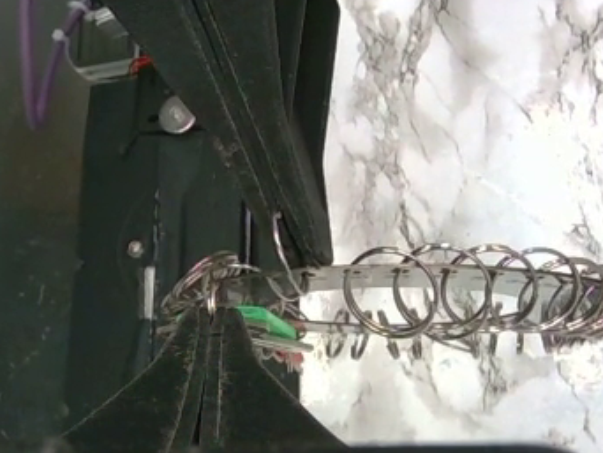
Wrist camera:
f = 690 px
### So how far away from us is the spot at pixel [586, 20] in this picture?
44.5 cm.

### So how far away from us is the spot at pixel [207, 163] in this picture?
48.0 cm.

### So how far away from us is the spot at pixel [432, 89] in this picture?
45.7 cm.

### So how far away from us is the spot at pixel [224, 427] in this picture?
8.3 cm.

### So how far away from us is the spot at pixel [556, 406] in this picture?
38.5 cm.

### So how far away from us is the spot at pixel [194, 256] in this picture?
46.4 cm.

